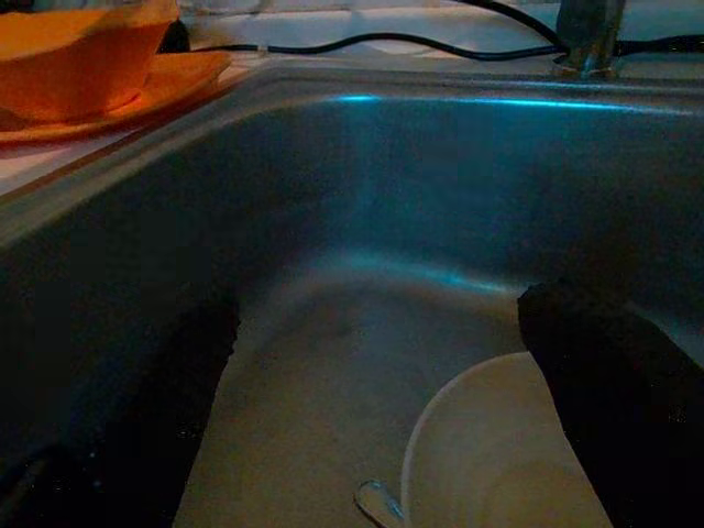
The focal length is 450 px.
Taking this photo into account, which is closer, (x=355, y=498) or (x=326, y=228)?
(x=355, y=498)

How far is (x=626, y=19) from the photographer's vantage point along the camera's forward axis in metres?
0.32

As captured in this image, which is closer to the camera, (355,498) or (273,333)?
(355,498)

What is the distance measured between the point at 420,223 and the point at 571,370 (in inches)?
11.48

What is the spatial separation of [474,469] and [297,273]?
0.701ft

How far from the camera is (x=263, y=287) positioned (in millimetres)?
375

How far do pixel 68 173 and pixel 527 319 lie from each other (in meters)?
0.28

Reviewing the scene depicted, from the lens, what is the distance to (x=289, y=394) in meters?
0.32

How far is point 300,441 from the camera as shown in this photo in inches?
11.66

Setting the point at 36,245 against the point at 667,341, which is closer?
the point at 667,341

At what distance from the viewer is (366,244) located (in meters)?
0.40

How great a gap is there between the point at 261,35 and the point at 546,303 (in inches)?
17.60

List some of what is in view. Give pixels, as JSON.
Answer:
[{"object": "pale plate", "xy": [494, 440]}]

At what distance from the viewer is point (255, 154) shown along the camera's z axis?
13.43 inches

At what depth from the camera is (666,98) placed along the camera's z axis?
26.7 cm

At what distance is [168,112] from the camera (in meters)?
0.33

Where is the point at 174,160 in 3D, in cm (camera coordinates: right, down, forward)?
(-11.9, -6.5, 29.7)

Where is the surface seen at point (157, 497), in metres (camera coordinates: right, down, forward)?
(-0.030, 0.037, 0.067)
